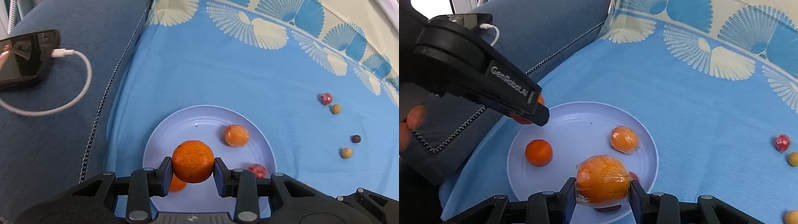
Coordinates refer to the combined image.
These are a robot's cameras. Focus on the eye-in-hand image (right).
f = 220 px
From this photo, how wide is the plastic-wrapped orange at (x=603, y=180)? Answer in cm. 3.3
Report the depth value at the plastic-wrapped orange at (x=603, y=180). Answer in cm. 12.6
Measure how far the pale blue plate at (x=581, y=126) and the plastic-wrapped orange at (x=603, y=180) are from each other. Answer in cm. 21.5
